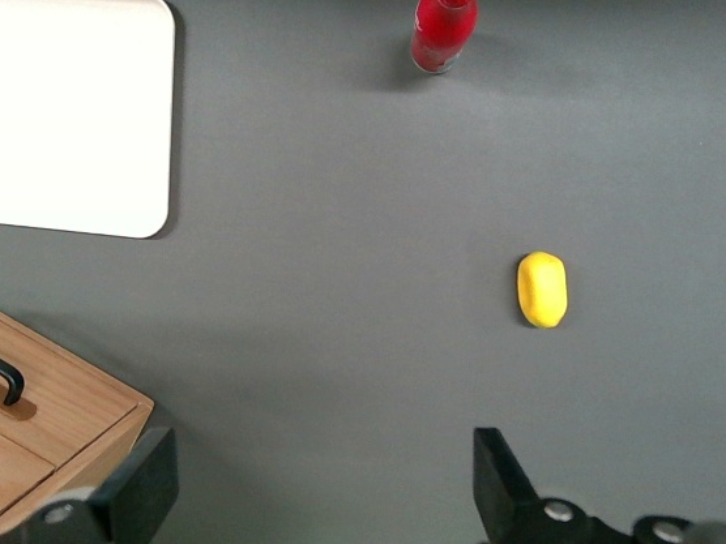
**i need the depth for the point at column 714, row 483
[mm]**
599 mm

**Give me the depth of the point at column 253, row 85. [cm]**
54.3 cm

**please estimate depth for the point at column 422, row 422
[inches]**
23.6 in

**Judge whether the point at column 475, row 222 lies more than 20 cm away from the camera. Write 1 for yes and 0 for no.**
1

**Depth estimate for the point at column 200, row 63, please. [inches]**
21.3 in

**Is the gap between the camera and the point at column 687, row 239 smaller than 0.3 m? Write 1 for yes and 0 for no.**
0

